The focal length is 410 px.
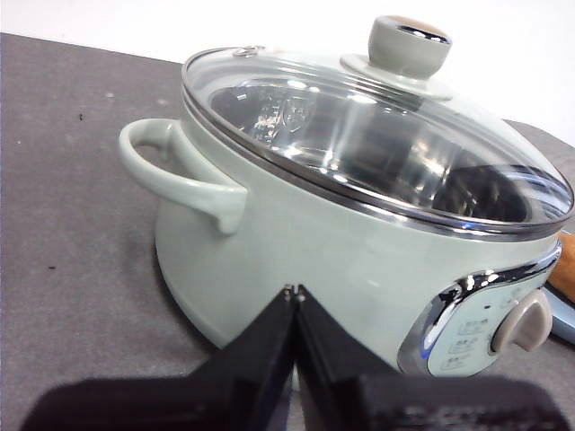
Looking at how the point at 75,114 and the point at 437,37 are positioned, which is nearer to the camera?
the point at 437,37

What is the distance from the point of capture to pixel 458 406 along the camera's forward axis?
0.172ft

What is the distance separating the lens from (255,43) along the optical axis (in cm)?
73.3

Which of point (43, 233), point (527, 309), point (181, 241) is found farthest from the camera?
point (43, 233)

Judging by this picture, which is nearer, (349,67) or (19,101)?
(349,67)

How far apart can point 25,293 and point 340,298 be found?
0.639 feet

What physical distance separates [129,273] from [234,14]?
56.1 cm

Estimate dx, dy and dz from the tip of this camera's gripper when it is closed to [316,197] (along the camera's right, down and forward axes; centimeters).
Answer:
(0.8, -3.7, 4.6)

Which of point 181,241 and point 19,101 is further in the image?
point 19,101

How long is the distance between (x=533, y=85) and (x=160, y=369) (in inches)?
40.87

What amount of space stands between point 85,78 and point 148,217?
0.31m

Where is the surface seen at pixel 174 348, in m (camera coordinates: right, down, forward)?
(-0.071, 0.079, 0.244)

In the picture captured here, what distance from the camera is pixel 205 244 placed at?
21.4 cm

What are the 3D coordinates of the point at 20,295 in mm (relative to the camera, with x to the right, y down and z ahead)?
(-165, 48, 247)

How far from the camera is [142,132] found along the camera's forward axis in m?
0.21

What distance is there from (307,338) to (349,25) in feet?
2.55

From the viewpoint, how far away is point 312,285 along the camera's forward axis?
0.618 feet

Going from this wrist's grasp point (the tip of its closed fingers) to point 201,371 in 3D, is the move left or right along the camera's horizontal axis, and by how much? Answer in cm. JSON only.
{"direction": "left", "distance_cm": 1.9}

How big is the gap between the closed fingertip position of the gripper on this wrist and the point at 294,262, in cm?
6.4

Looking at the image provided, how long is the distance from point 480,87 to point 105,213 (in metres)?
0.88

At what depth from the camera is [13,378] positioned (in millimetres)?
207

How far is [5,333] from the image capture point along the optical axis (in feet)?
0.74

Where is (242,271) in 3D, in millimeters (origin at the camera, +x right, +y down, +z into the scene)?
(-26, 28, 202)

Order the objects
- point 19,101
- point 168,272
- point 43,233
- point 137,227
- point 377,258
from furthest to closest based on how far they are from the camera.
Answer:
point 19,101
point 137,227
point 43,233
point 168,272
point 377,258

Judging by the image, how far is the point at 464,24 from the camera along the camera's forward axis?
827 millimetres

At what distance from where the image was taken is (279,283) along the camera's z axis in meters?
0.19

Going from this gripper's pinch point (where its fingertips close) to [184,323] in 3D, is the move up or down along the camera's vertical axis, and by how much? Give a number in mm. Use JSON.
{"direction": "down", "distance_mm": 39}
